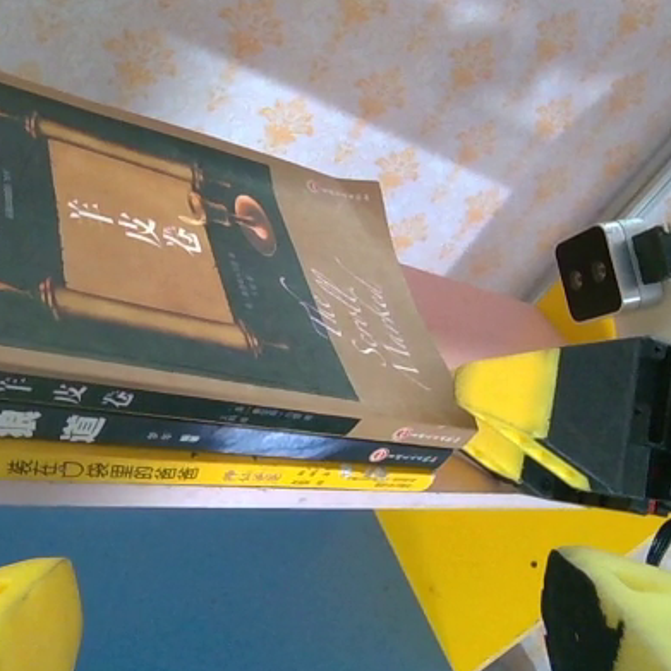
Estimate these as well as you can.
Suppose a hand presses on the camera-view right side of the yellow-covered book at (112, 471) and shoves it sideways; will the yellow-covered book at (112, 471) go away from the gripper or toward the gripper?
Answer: away from the gripper
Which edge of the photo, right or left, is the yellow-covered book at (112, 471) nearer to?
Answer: left
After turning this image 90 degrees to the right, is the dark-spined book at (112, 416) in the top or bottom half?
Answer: top
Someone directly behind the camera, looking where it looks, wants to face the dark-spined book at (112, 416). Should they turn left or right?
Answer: left
